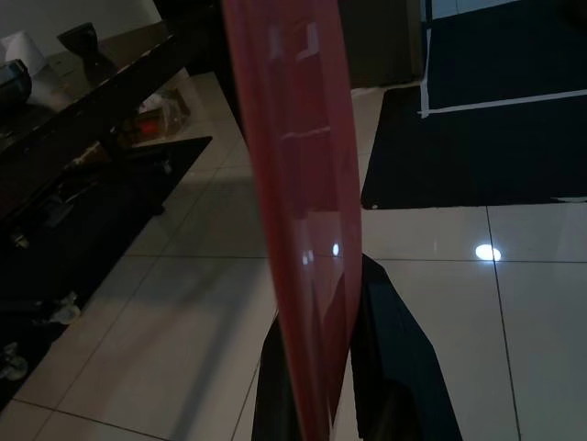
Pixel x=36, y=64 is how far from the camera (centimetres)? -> That's 103.8 cm.
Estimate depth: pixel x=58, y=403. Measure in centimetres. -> Roughly 101.1 cm.
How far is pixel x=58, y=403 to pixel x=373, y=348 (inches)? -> I get 48.7 in.
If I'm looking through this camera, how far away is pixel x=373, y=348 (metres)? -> 0.069 m, roughly.
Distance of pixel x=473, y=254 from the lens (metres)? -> 0.954 m from the camera.
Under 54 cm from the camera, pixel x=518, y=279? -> No
